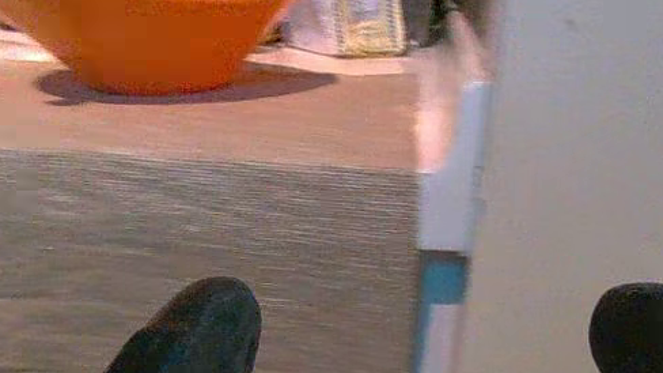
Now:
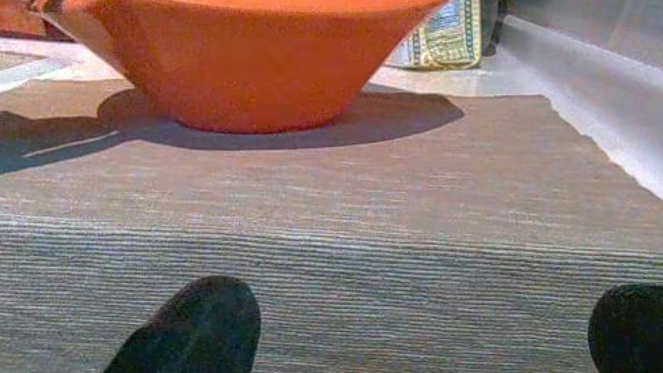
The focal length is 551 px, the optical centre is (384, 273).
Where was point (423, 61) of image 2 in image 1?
[346, 49]
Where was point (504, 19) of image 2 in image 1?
[448, 15]
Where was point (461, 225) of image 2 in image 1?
[244, 149]
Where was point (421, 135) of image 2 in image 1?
[289, 100]
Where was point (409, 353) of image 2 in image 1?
[208, 244]
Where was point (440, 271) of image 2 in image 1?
[218, 178]
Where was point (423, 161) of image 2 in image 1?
[267, 115]
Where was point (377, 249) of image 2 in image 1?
[172, 162]
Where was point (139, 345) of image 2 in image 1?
on the gripper
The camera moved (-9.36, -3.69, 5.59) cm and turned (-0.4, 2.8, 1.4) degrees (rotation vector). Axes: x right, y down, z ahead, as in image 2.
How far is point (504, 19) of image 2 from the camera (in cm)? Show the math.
In image 1: (448, 15)
Lens distortion: small
Corrected for the turn = (448, 15) rotated by (0.4, -2.8, -1.4) degrees = (415, 10)
Disparity in x = 415 - 504 = -89 px
Pixels from centre = 415 - 384 = 31 px
Depth = (focal length · move right - pixels from centre · move ahead) / disparity = (551 · (-9.36) - 31 · 5.59) / (-89) = (-5157.36 - 173.29) / (-89) = -5330.65 / (-89) = 59.9 cm
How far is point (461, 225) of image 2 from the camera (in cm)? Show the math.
In image 1: (244, 149)
Lens distortion: small
Corrected for the turn = (244, 149) rotated by (0.4, -2.8, -1.4) degrees = (212, 147)
Disparity in x = 212 - 461 = -249 px
Pixels from centre = 212 - 384 = -172 px
Depth = (focal length · move right - pixels from centre · move ahead) / disparity = (551 · (-9.36) - (-172) · 5.59) / (-249) = (-5157.36 - (-961.48)) / (-249) = -4195.88 / (-249) = 16.9 cm
